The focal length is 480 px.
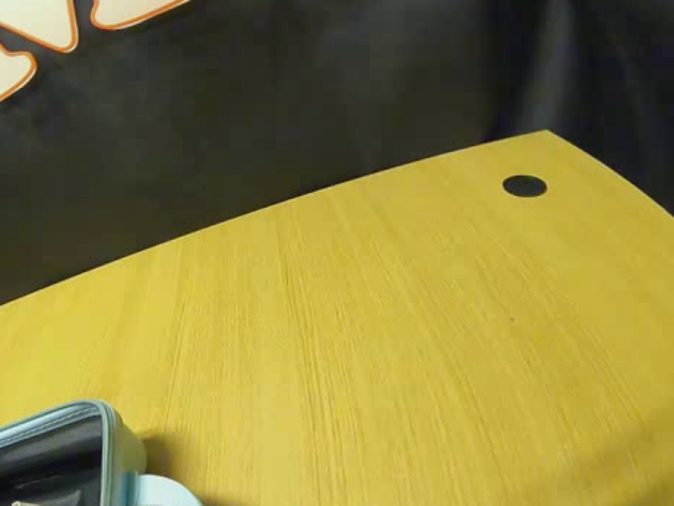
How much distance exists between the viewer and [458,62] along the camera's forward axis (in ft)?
1.94

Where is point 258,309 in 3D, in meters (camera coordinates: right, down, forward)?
(-0.083, 0.067, 0.483)

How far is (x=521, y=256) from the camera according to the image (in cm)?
46.5

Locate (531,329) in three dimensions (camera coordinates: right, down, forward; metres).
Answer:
(0.178, 0.062, 0.382)

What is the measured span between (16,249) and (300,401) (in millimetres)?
522

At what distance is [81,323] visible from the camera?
532mm

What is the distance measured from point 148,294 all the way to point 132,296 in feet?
0.09

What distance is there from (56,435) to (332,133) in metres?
0.53

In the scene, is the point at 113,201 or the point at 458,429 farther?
the point at 113,201

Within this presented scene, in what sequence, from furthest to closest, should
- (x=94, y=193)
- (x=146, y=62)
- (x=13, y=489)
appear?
(x=94, y=193), (x=146, y=62), (x=13, y=489)

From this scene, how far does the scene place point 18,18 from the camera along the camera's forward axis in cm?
42.3

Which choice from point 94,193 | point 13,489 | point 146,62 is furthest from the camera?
point 94,193

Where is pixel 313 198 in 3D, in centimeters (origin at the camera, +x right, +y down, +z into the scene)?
(-2.9, -8.5, 65.3)

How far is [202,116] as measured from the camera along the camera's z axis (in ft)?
1.86

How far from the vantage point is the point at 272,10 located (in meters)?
0.51

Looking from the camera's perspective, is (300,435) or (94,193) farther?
(94,193)

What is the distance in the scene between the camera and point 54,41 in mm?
457

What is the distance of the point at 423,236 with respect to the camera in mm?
531

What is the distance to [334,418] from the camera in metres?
0.34

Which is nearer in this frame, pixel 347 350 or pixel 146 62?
pixel 347 350

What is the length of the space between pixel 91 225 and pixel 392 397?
1.639 ft

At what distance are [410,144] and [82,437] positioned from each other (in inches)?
22.86

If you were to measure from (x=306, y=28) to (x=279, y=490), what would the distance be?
0.56m
